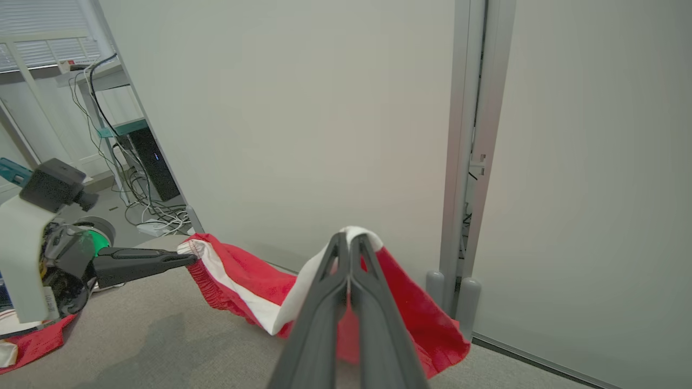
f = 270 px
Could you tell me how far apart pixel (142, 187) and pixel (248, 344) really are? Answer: 58.4 in or so.
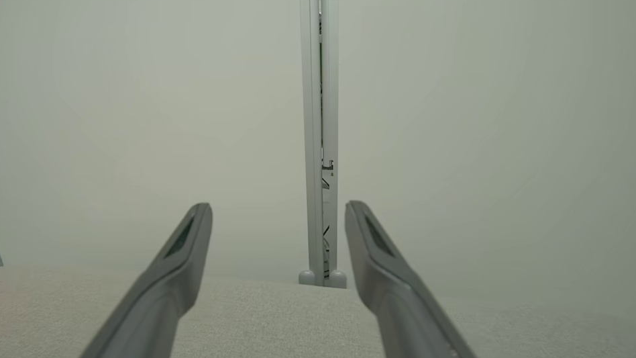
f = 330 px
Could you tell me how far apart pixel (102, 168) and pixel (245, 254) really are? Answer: 16.1 in or so.
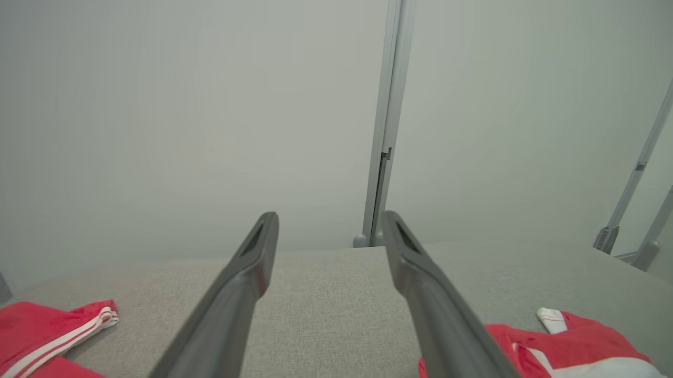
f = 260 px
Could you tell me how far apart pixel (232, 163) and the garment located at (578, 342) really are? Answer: 25.6 in or so.
